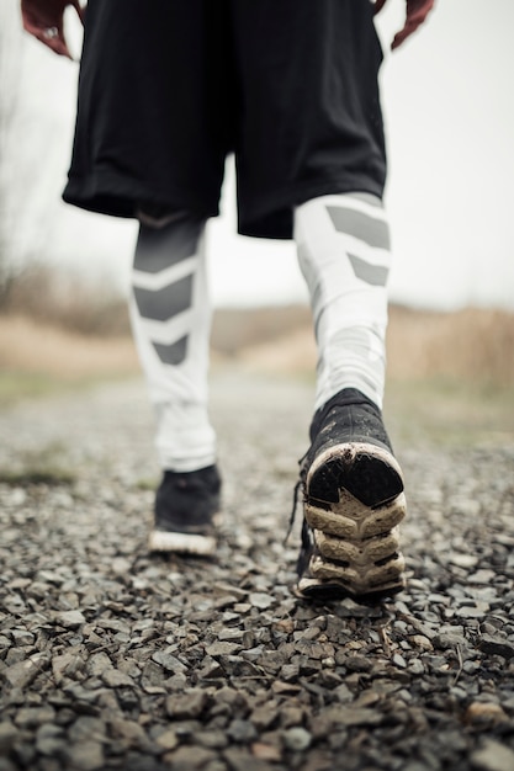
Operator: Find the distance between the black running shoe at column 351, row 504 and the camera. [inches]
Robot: That's 29.9in.
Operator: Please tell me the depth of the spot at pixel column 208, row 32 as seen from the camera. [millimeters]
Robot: 943mm from the camera.
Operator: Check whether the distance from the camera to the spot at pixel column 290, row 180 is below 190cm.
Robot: yep
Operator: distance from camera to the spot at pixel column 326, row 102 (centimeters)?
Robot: The camera is 84.9cm from the spot at pixel column 326, row 102.
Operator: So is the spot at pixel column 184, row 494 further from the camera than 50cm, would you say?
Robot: yep
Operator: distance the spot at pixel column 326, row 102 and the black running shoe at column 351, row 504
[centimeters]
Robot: About 43.2cm, straight-line.
